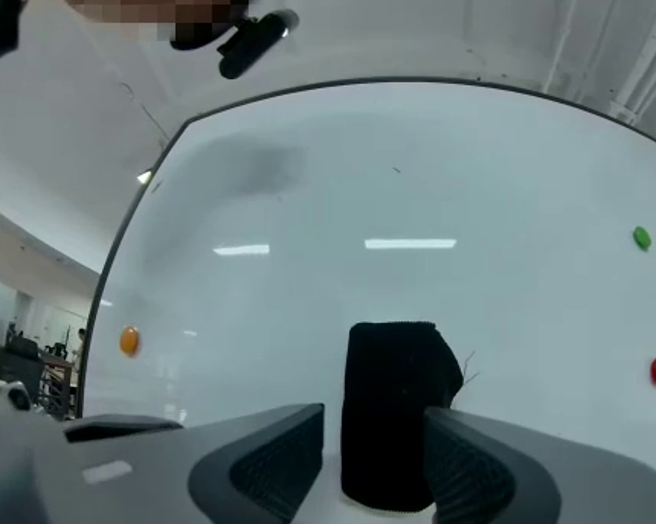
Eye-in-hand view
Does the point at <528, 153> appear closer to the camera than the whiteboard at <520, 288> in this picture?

nope

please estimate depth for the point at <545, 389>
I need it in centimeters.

10.9 centimeters

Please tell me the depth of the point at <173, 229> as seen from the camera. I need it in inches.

11.1 inches

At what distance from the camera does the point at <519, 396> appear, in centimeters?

11.3 centimeters

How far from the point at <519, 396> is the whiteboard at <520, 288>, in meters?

0.090 meters

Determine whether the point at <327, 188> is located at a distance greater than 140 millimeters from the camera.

yep

